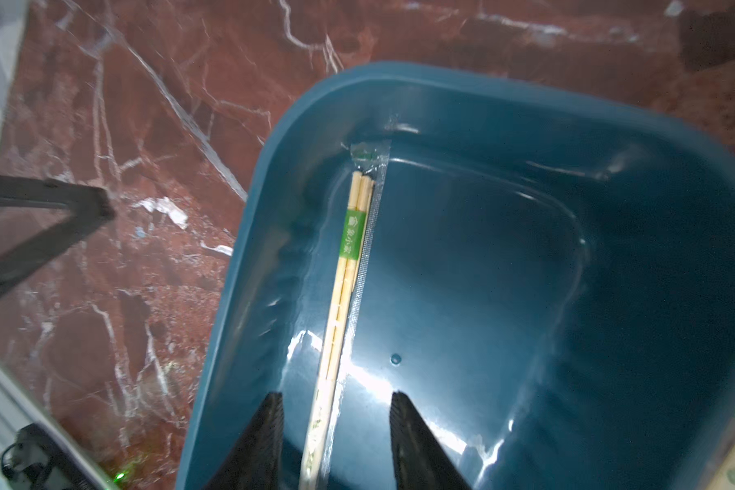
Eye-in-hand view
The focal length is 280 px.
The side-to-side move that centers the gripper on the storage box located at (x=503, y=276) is 8.9 cm to the right.
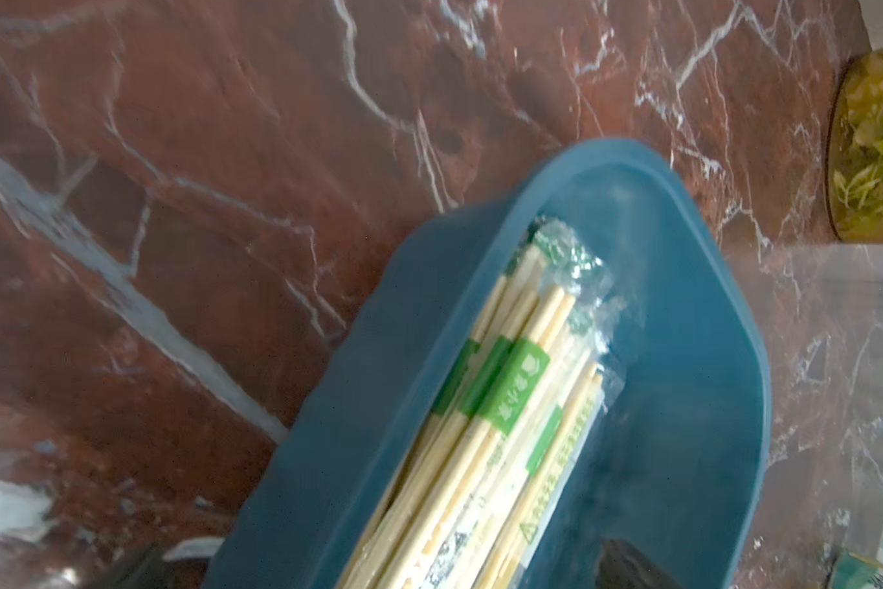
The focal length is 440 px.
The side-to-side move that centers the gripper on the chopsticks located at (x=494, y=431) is 3.5 cm to the right.
